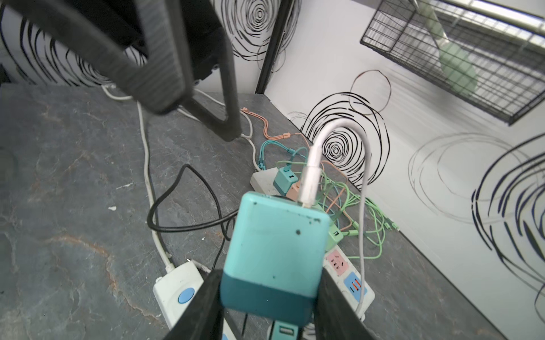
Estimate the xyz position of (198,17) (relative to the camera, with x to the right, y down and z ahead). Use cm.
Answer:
(-4.5, -9.5, 12.8)

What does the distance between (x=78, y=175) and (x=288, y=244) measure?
0.409 meters

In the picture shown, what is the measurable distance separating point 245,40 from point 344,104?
42.3 centimetres

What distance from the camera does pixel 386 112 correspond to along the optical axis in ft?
1.762

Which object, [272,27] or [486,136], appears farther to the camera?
[272,27]

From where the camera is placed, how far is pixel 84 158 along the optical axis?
0.346 m

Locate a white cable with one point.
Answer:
(312, 170)

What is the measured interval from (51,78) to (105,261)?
518mm

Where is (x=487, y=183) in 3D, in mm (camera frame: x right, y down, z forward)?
(477, 30, 409)

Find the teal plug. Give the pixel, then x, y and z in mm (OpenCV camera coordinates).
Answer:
[277,250], at (4, 31, 77)

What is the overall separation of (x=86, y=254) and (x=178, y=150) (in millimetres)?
236

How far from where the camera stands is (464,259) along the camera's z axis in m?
0.452

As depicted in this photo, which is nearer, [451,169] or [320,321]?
[320,321]

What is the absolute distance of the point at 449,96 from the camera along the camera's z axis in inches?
17.10

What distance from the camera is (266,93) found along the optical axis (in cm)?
88.0

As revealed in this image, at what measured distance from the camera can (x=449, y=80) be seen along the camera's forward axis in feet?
1.177

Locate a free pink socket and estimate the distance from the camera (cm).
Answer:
(335, 261), 34.5 cm

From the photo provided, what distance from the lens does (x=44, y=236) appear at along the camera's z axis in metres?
0.252

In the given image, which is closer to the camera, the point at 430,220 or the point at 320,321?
the point at 320,321

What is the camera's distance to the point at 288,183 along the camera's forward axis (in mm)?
381
